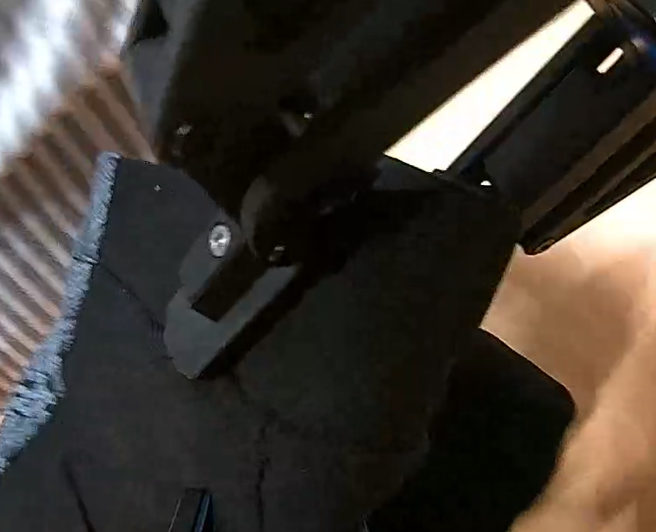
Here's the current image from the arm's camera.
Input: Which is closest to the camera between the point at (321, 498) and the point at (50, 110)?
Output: I'd say the point at (321, 498).
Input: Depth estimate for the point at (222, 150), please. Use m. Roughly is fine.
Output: The camera is 0.07 meters from the point at (222, 150).
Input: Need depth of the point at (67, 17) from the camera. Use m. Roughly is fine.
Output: Close to 0.24 meters.
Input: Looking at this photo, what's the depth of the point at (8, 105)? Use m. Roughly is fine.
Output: Maybe 0.24 meters.
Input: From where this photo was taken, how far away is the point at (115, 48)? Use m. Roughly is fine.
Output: Its depth is about 0.26 meters.
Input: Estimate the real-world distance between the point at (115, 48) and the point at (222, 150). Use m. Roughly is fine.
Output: Around 0.24 meters, point to point.
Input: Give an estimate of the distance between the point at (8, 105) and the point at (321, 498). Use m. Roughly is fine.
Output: Looks like 0.26 meters.
